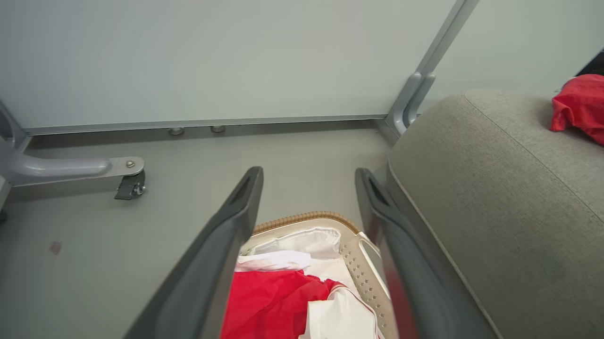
Say the depth of the spot at pixel column 290, row 235. Seen from the camera, the spot at pixel column 290, row 235 lies at a depth of 379 millimetres.
Find the distance between the spot at pixel column 404, row 84 and the camera. The depth at the spot at pixel column 404, row 84 is 704 millimetres.
is the spot at pixel column 545, row 197 behind the spot at pixel column 281, row 59 depth-wise
True or false? false
Assess if the spot at pixel column 225, row 120 is at a larger distance from the camera than the spot at pixel column 280, row 240. True or false? true
